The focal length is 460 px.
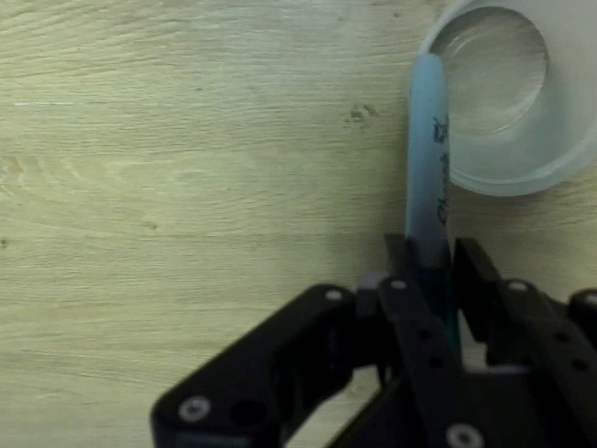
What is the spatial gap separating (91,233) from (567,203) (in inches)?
14.73

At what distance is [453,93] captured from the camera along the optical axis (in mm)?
307

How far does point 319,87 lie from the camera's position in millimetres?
317

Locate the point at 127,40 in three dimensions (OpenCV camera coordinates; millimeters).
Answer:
(-114, -123, 320)

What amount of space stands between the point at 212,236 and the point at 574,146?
264 millimetres

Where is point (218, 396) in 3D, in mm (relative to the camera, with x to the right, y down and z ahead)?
(-15, 34, 90)

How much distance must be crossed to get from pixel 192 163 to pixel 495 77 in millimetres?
225

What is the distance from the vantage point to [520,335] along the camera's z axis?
0.331ft

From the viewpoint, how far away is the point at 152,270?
1.281ft

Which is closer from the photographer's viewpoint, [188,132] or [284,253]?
[188,132]

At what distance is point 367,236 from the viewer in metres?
0.355

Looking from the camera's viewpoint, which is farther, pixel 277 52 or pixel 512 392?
pixel 277 52

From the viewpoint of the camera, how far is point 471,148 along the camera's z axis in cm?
31.0

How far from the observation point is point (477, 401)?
0.274 feet

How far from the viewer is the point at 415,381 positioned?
85mm

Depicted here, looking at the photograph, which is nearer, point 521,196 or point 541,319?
point 541,319

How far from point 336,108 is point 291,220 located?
3.66 inches

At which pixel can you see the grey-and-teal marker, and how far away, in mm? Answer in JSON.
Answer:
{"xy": [428, 162], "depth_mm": 174}
